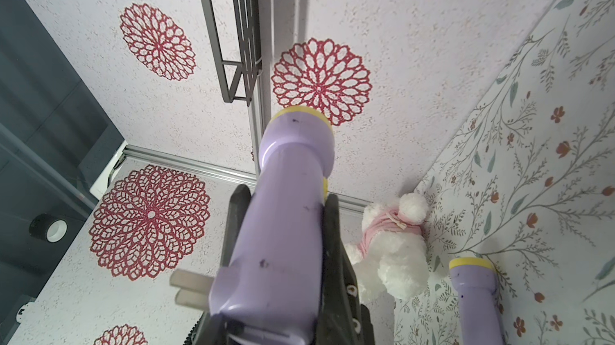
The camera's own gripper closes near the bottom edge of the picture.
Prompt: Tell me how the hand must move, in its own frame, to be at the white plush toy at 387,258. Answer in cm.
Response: 19.0 right, 23.0 down, 28.8 forward

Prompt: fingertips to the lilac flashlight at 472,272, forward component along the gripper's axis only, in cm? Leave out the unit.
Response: 18.8

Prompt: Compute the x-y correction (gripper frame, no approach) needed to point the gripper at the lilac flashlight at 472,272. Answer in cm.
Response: 24.2 right, 16.0 down

